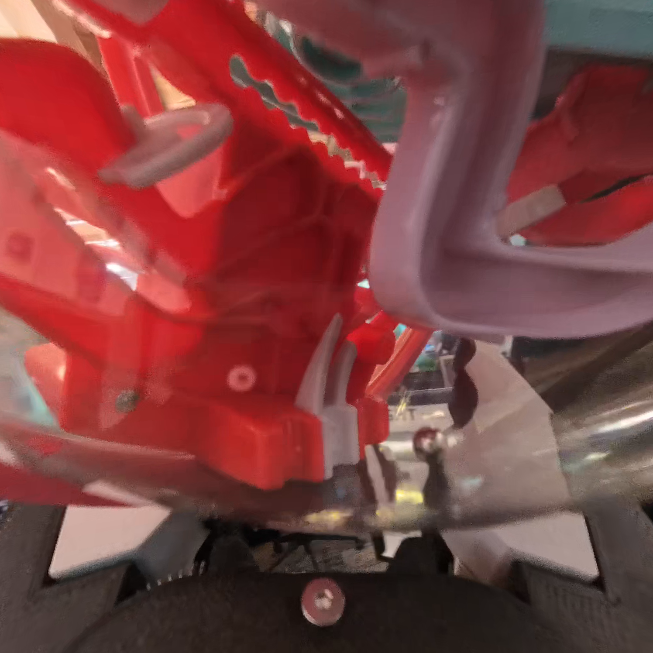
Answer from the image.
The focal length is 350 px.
The range from the camera to the maze ball @ (251, 264) is 6.4 centimetres.
The scene depth at the spot at pixel (424, 461) is 7.1 centimetres.
Given the spot at pixel (31, 195) and the spot at pixel (349, 77), the farther one from the lens is the spot at pixel (349, 77).
The spot at pixel (311, 385) has a depth from the camera of 6.9 centimetres.
From where the picture was taken, the spot at pixel (44, 318) is about 5.3 centimetres away.
Along the camera's viewing axis, the spot at pixel (540, 499) is 6.3 centimetres out.
Measured from the camera, the spot at pixel (346, 379) is 7.5 centimetres away.
The Euclidean distance from the spot at pixel (44, 318) to the maze ball @ (251, 264) measures 3.2 centimetres.
